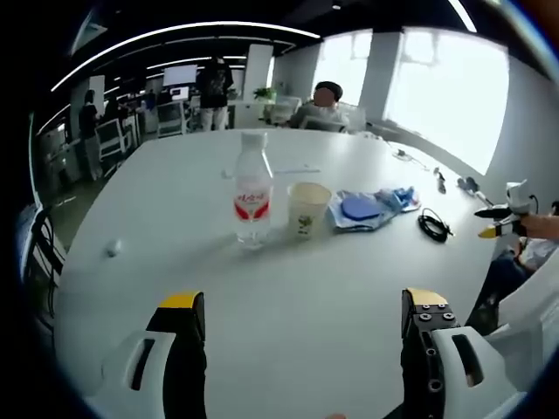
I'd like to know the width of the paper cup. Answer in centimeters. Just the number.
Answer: 5.9
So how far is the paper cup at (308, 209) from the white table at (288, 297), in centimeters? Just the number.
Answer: 13.0
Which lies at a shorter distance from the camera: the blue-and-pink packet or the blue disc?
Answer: blue disc
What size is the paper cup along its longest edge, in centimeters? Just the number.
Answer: 9.4
